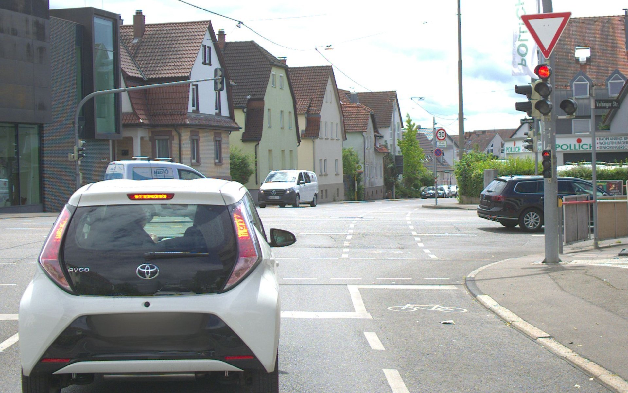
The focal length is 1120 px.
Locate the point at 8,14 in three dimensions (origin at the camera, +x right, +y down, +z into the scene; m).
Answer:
(-12.32, -7.18, 45.53)

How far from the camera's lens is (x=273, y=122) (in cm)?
7796

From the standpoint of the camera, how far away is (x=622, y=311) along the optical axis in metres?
11.9

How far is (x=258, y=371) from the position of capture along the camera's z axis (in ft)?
21.9

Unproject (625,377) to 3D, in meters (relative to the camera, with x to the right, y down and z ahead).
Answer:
(2.39, 1.40, 8.54)

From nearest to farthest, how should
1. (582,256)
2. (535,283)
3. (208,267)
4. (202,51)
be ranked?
(208,267), (535,283), (582,256), (202,51)

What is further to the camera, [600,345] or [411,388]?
[600,345]

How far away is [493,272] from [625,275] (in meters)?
2.39

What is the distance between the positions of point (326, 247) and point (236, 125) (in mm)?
46413

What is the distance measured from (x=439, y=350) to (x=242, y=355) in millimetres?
3571

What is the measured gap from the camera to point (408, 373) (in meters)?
8.76

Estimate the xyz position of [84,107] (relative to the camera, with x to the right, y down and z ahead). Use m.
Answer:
(-10.65, -3.95, 52.51)

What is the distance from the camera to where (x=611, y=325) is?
11.0 m

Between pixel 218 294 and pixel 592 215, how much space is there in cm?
1671

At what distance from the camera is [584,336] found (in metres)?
10.6

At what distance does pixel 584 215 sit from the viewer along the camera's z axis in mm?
21801

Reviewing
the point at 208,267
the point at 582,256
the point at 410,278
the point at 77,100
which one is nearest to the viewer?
the point at 208,267

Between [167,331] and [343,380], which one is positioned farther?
[343,380]

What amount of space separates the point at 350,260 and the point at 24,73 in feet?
97.8

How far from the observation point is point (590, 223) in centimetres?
2223

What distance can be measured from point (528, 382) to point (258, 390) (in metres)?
2.51

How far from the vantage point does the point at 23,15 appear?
46.6 meters

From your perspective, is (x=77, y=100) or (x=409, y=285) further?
(x=77, y=100)
